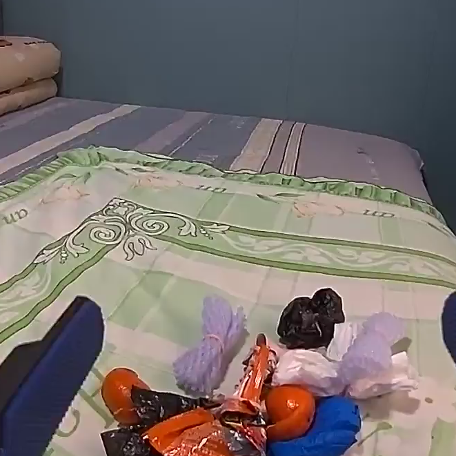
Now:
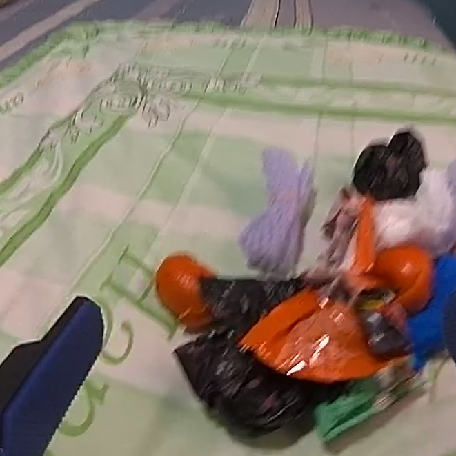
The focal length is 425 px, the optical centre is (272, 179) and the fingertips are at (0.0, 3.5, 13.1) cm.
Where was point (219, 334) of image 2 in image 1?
[136, 428]
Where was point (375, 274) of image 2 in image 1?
[256, 404]
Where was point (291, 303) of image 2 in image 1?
[188, 414]
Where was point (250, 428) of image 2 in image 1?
out of view
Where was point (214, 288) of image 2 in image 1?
[140, 397]
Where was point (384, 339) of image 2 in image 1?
[242, 449]
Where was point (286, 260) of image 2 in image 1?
[205, 385]
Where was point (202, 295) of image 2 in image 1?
[132, 400]
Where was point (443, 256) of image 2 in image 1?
[332, 396]
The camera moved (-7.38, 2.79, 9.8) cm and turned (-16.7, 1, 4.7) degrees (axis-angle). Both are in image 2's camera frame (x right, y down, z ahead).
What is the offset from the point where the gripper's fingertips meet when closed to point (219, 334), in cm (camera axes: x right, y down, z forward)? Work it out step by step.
Same point in image 1: (136, 428)
Lens distortion: too large to triangulate
Depth by eye ≈ 24.8 cm
Right of the camera ≈ -3.3 cm
Down from the camera ≈ 9.6 cm
From the fingertips = (right, down, depth) - fingertips = (-3.3, 9.6, 24.8) - (0.0, 3.5, 13.1) = (-3.3, 6.1, 11.7) cm
Between the fingers? no
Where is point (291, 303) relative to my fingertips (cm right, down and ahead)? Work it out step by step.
Same point in image 1: (188, 414)
Lens distortion: too large to triangulate
Depth by eye ≈ 24.1 cm
Right of the camera ≈ 1.1 cm
Down from the camera ≈ 7.3 cm
From the fingertips = (right, down, depth) - fingertips = (1.1, 7.3, 24.1) - (0.0, 3.5, 13.1) = (1.1, 3.8, 11.0) cm
Between the fingers? no
